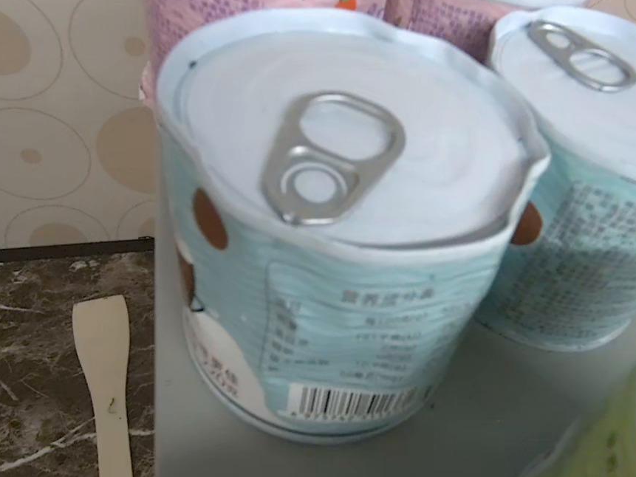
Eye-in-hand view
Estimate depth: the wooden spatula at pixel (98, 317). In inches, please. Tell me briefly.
The camera is separated from the wooden spatula at pixel (98, 317) by 19.9 inches.
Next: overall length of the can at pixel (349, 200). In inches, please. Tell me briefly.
Measured end to end, the can at pixel (349, 200) is approximately 3.6 inches.
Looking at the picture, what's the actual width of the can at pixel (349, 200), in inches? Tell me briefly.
The can at pixel (349, 200) measures 2.4 inches across.
